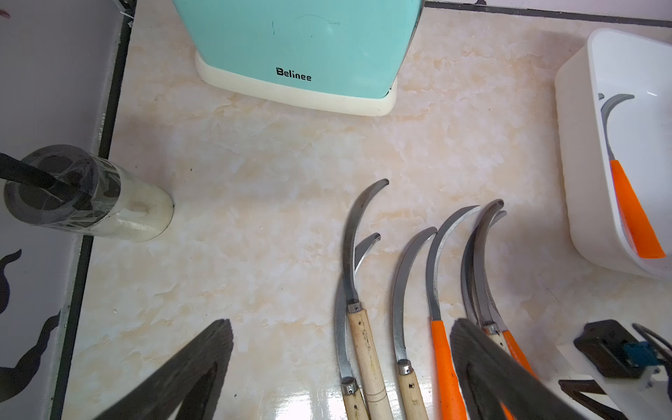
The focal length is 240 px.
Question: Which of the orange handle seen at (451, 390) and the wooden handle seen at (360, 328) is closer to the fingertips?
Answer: The wooden handle.

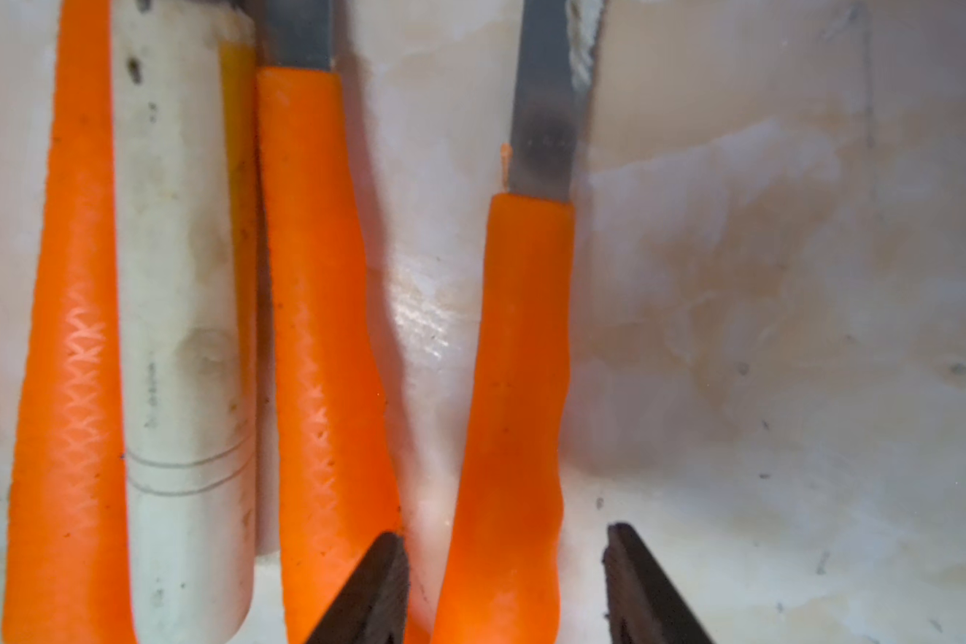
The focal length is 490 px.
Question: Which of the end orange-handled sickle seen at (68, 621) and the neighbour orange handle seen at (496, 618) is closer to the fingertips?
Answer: The neighbour orange handle.

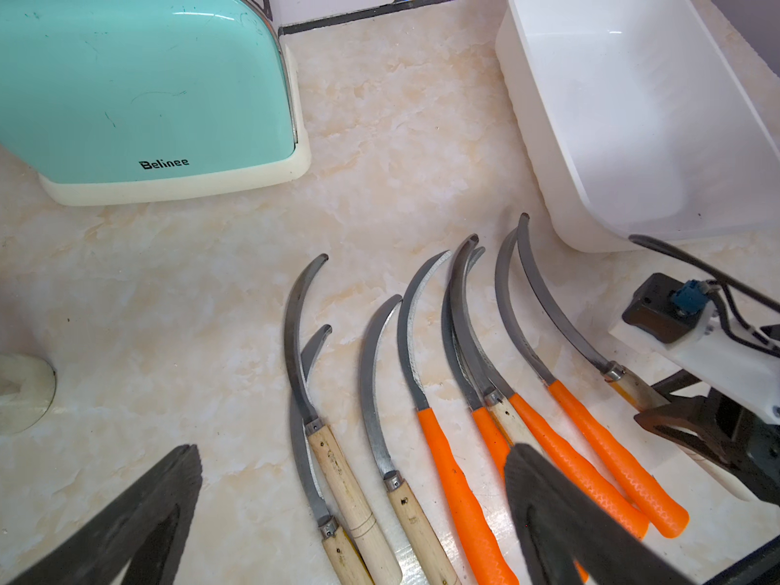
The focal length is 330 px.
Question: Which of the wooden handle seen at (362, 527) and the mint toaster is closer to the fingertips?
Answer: The wooden handle.

